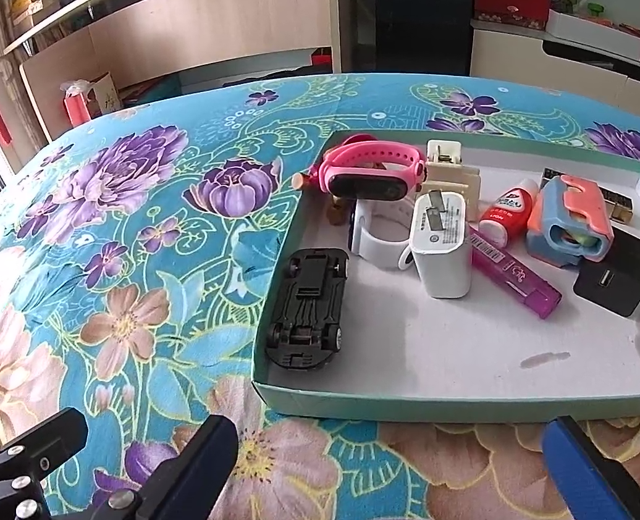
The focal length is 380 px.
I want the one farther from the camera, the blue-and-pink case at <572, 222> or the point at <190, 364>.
The point at <190, 364>.
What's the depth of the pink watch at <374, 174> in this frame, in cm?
21.1 cm.
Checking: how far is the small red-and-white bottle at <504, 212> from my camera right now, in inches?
8.7 in.
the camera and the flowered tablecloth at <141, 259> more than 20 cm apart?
Yes.
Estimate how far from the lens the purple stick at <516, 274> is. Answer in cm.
19.6 cm.
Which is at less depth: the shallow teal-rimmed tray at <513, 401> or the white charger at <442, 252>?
The shallow teal-rimmed tray.
